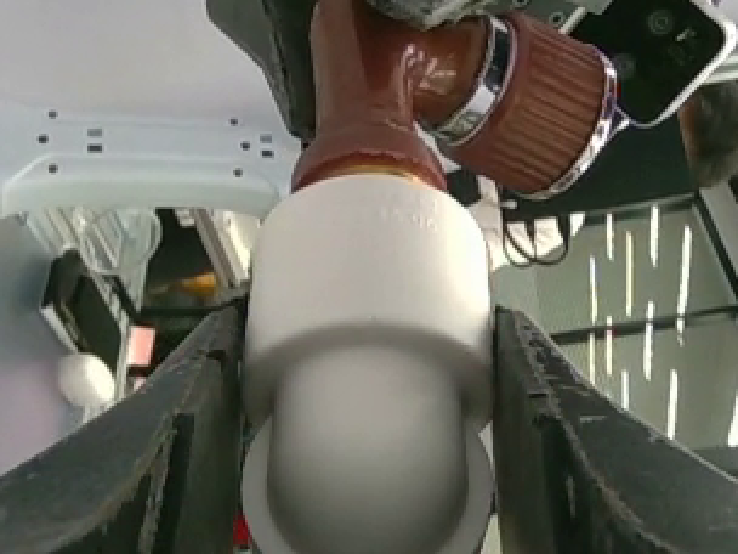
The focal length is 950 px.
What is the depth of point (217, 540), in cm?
10.3
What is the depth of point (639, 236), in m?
4.807
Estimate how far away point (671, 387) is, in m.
4.508
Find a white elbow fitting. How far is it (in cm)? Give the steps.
Position in the image: (365, 492)
Edges: (258, 431), (477, 431)
Size in the image = 477 - 258 = 219 px
Physical size: about 2.9 cm
Depth = focal length * physical size / size in the image = 950 * 2.9 / 219 = 12.6 cm
